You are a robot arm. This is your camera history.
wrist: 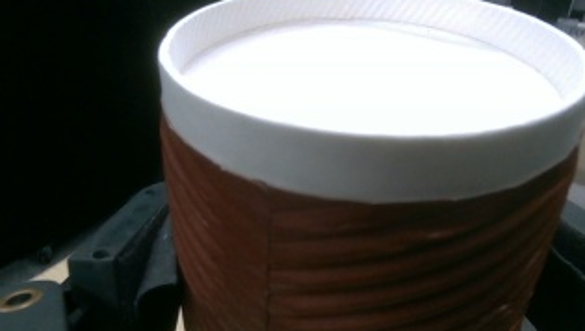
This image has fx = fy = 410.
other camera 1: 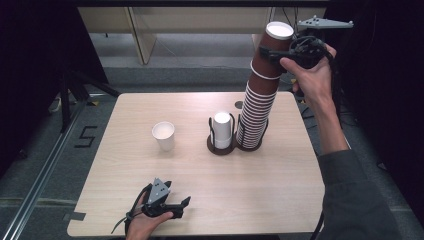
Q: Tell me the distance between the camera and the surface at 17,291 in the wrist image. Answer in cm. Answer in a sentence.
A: The surface at 17,291 in the wrist image lies at roughly 6.5 centimeters from the camera.
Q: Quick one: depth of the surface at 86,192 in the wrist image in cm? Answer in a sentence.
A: The camera sees the surface at 86,192 in the wrist image at a depth of 105.0 centimeters.
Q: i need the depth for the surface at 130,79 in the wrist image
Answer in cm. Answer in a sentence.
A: The surface at 130,79 in the wrist image appears at a camera distance of 105.4 centimeters.
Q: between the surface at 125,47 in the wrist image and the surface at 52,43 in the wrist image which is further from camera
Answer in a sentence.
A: Between the surface at 125,47 in the wrist image and the surface at 52,43 in the wrist image, the more distant from the lens is the surface at 125,47 in the wrist image.
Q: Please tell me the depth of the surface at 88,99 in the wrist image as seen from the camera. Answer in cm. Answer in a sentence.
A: The z-distance from the camera to the surface at 88,99 in the wrist image is 97.6 centimeters.
